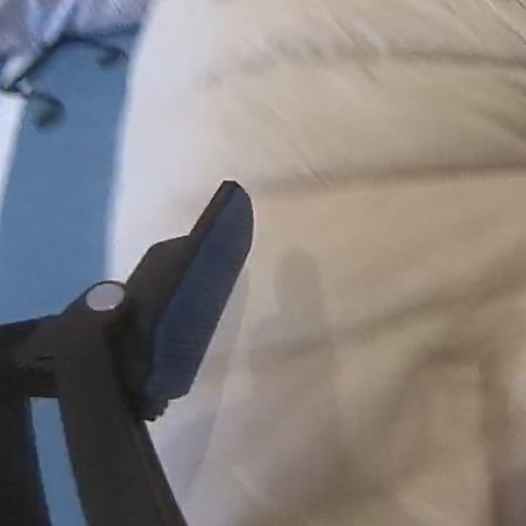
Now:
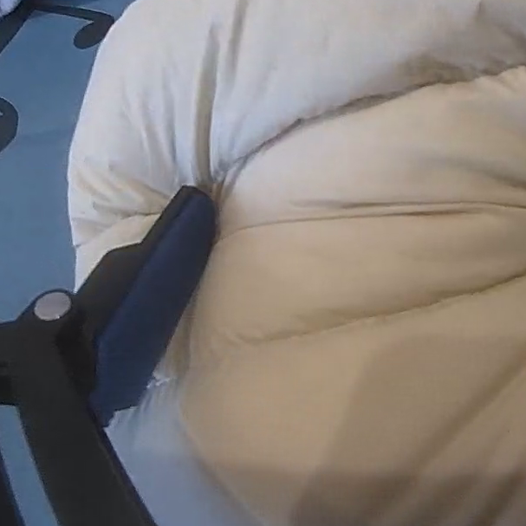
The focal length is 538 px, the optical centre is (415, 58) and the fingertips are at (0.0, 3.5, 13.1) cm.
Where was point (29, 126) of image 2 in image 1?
[73, 116]
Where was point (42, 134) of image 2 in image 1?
[83, 122]
